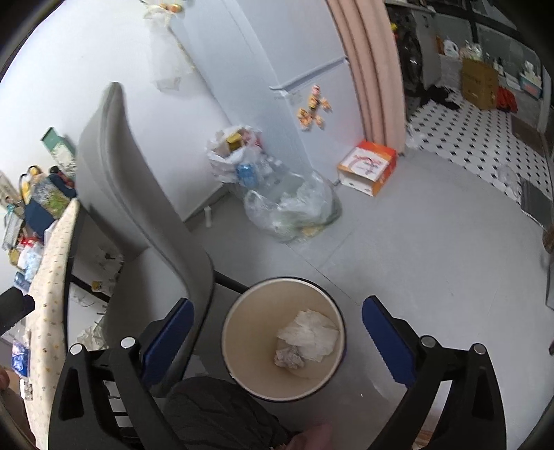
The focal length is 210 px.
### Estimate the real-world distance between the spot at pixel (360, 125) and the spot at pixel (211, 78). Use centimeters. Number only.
78.0

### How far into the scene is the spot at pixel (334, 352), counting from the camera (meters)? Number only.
0.486

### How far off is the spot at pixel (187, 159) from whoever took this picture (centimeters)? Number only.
105.7

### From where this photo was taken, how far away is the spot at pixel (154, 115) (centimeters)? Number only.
80.2

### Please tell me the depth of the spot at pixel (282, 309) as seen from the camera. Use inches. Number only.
20.3

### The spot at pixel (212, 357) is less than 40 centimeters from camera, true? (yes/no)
No.

